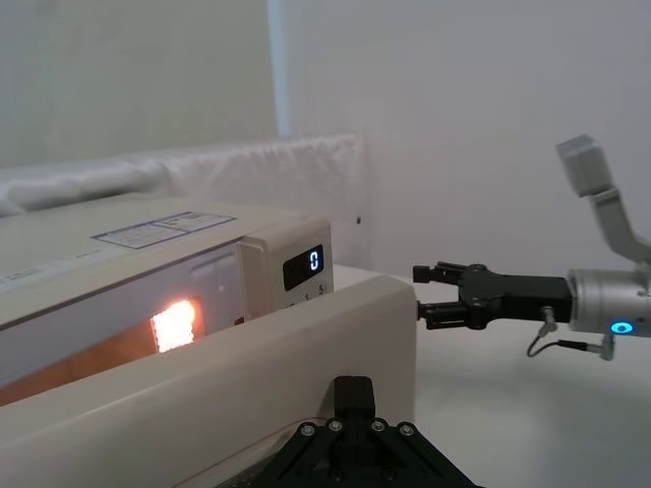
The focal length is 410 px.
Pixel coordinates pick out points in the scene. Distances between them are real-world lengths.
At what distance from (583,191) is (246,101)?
724 mm

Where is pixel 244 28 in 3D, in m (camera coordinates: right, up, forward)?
(-0.176, 0.448, 0.833)

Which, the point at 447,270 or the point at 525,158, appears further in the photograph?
the point at 525,158

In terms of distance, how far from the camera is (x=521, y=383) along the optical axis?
1.618 feet

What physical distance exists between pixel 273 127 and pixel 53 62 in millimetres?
502

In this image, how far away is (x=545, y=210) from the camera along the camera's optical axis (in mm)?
837

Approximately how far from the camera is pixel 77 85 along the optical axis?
551 millimetres

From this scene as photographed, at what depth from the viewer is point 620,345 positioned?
56.1 cm

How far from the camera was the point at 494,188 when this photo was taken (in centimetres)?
86.6

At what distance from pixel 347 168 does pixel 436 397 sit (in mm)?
583

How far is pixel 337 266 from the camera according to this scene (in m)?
0.93

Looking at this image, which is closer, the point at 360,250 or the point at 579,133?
the point at 579,133

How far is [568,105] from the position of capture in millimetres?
765

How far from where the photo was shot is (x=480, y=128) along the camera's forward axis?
2.764ft

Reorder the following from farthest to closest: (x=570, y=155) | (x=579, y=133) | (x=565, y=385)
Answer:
(x=579, y=133) > (x=565, y=385) > (x=570, y=155)

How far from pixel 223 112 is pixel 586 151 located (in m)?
0.68

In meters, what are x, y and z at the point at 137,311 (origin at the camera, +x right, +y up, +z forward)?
(-0.108, -0.038, 0.226)

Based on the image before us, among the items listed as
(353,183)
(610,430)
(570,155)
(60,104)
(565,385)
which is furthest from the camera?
(353,183)

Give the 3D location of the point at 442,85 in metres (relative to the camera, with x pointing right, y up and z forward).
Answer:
(0.241, 0.335, 0.849)

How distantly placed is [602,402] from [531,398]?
3.04 inches

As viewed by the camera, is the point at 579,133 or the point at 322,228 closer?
the point at 322,228

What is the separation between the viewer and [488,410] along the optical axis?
45.4 centimetres

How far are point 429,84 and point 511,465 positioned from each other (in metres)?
0.73
